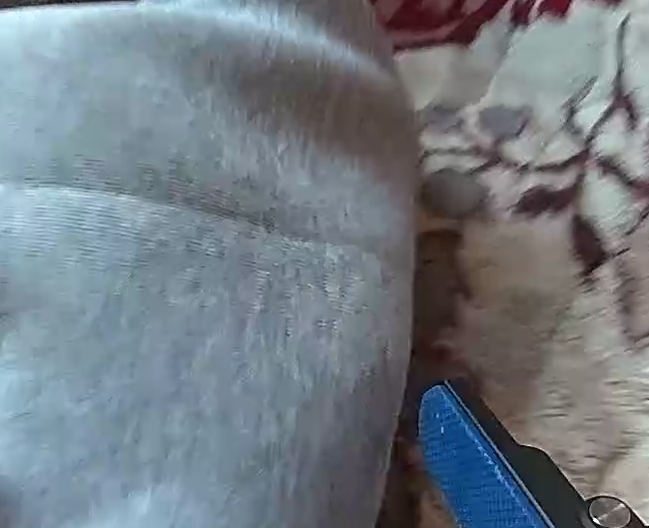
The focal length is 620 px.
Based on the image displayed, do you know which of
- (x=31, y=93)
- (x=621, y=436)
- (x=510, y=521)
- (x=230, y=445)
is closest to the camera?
(x=510, y=521)

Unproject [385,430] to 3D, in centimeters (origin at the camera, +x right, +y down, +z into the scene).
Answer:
(1.4, 3.6, 13.0)

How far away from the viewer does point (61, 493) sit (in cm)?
9.8

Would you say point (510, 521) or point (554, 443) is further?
point (554, 443)

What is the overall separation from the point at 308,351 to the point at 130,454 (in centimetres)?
4.0

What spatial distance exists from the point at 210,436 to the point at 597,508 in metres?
0.068

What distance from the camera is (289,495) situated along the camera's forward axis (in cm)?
10.8

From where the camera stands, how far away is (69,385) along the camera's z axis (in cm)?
10.6

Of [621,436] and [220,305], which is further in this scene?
[621,436]

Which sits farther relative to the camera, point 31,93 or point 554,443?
point 554,443

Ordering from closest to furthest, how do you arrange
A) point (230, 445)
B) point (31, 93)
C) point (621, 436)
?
point (230, 445) < point (31, 93) < point (621, 436)

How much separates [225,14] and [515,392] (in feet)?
0.492

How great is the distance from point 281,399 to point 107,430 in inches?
1.29

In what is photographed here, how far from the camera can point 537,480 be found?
0.288ft

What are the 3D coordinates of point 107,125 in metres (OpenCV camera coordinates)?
(-0.049, -0.031, 0.130)

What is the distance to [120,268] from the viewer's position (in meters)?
0.116

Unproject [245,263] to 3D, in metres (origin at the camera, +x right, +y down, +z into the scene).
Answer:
(-0.016, 0.000, 0.126)

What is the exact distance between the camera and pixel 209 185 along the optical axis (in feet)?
0.428

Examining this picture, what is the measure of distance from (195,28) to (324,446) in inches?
4.11

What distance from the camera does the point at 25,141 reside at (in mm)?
127

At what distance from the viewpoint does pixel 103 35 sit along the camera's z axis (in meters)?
0.137

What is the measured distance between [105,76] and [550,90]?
0.217m

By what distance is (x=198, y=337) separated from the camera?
0.115 meters
